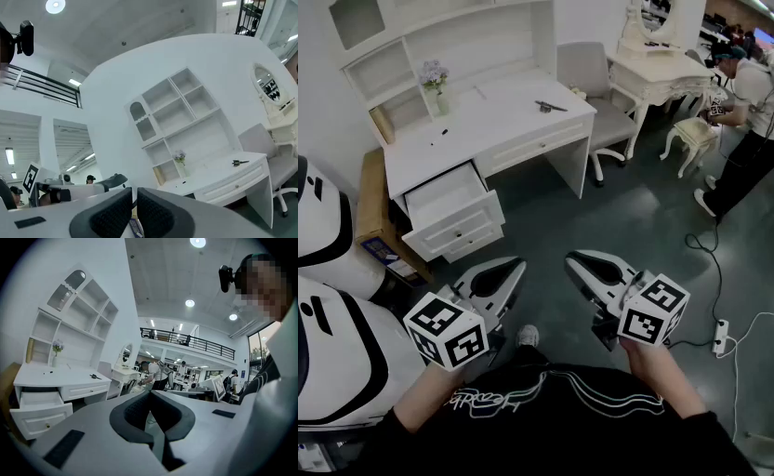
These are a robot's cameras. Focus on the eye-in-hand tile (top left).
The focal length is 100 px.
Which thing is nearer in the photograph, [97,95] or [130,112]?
[130,112]

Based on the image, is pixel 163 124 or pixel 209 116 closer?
pixel 209 116

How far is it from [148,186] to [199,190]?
93.6 centimetres

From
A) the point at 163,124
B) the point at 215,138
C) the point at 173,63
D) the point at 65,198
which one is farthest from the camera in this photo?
the point at 173,63

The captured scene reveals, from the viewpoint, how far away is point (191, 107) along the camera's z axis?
136.2cm

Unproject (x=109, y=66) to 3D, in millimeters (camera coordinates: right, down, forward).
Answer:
(-916, -1318, 2265)

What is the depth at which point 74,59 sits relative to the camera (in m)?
2.413

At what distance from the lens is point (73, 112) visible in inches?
74.57

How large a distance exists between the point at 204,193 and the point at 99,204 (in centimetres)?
81.3

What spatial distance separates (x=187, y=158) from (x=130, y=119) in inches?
35.80

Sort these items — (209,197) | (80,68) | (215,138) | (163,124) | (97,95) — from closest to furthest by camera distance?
1. (209,197)
2. (215,138)
3. (163,124)
4. (97,95)
5. (80,68)

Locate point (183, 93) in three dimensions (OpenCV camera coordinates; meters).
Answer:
(0.495, -0.374, 1.429)

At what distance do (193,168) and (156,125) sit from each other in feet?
2.444

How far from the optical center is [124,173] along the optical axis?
146.6 centimetres

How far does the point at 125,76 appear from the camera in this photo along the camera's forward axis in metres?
1.954

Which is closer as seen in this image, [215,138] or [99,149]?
[215,138]

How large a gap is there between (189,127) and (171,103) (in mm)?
393

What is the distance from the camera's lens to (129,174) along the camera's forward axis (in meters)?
1.428

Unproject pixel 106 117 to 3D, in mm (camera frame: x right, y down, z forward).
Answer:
(-846, -46, 1885)

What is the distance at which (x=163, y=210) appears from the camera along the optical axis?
2.18 inches

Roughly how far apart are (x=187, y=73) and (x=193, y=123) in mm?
709

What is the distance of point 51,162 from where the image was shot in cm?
93.4

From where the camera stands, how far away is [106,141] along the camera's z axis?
175.8 cm
